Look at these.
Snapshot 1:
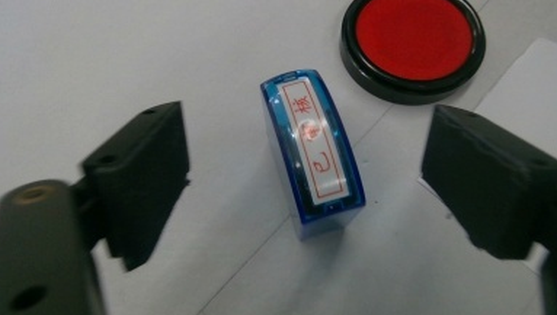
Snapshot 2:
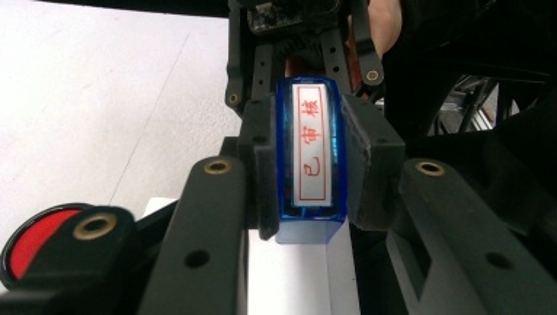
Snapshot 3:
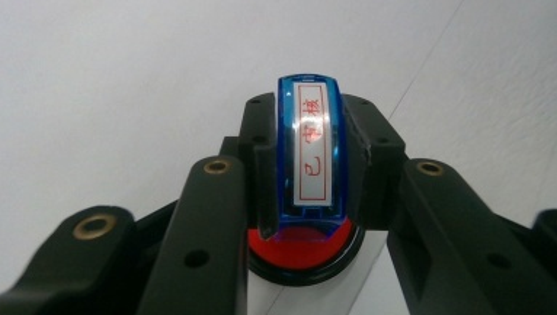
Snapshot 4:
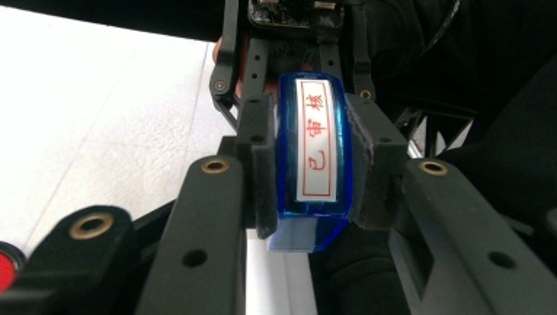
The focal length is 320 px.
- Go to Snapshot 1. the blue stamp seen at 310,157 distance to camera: 9.4 centimetres
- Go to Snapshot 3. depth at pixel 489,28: 22.7 centimetres
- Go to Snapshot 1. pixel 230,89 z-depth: 16.1 centimetres
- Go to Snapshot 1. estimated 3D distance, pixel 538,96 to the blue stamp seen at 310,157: 13.2 centimetres
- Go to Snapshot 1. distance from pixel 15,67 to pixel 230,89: 12.2 centimetres
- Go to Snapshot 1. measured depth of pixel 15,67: 17.4 centimetres
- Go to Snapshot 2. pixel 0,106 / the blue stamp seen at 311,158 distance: 38.5 centimetres
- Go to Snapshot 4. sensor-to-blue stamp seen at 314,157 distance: 8.2 centimetres
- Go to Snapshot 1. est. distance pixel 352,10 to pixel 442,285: 13.3 centimetres
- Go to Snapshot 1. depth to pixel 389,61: 14.7 centimetres
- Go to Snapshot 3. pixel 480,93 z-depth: 20.1 centimetres
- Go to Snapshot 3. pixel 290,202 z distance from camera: 9.2 centimetres
